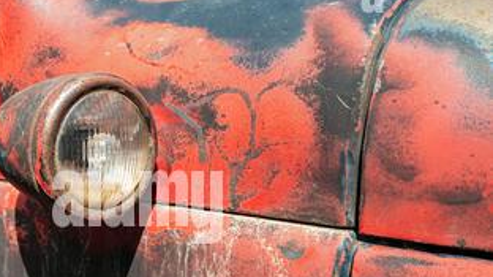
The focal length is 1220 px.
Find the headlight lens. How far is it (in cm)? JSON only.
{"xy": [103, 151], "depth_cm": 118.6}
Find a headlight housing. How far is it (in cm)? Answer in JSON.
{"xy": [78, 141], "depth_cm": 117.1}
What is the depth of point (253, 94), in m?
1.17
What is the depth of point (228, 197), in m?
1.19
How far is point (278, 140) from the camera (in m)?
1.15
